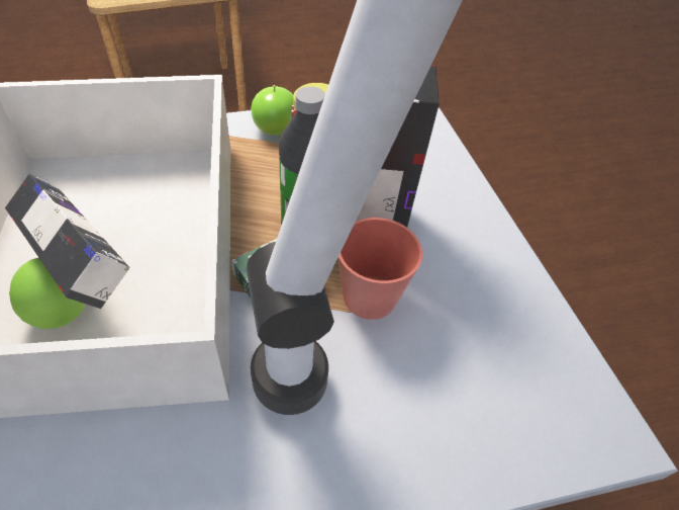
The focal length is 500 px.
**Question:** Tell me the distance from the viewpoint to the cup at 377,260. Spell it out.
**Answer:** Fifty-eight centimetres.

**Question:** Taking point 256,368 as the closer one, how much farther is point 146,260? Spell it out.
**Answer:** Eleven centimetres.

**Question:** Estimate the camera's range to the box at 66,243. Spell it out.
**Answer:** Forty-four centimetres.

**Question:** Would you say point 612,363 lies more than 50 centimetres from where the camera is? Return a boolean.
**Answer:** True

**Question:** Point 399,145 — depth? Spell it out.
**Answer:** Fifty-two centimetres.

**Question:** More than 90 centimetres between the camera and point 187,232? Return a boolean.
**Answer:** False

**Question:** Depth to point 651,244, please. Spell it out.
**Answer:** One hundred fifty-two centimetres.

